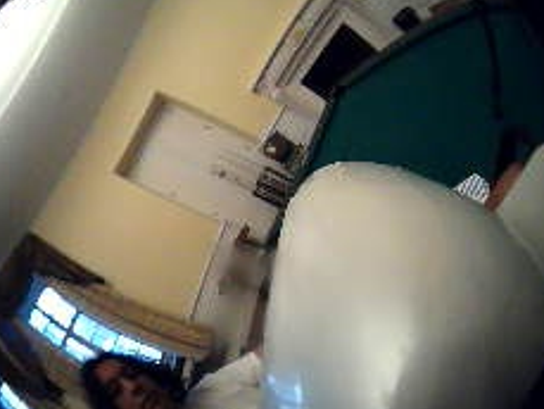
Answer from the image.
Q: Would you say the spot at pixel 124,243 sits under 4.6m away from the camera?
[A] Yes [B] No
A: A
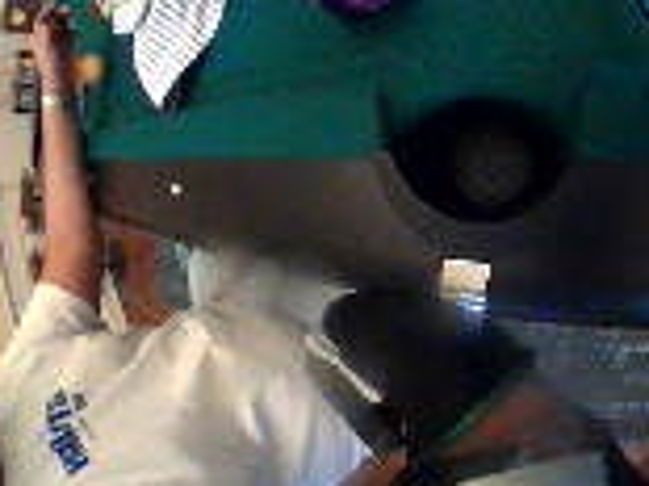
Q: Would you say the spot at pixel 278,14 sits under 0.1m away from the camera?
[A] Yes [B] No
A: B
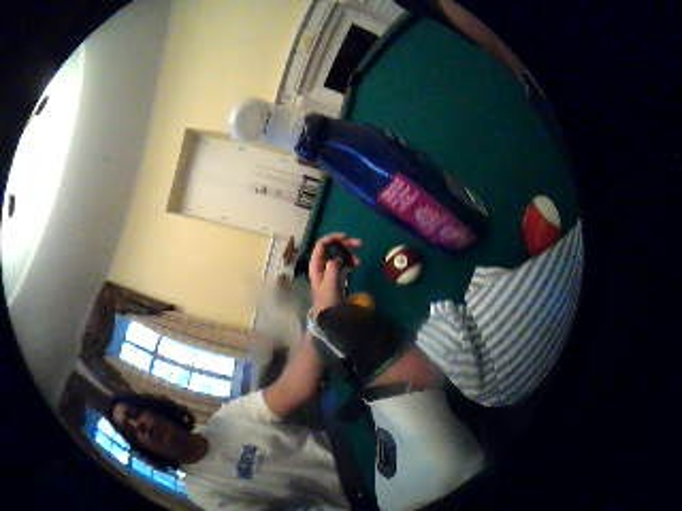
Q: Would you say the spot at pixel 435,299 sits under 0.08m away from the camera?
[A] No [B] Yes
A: A
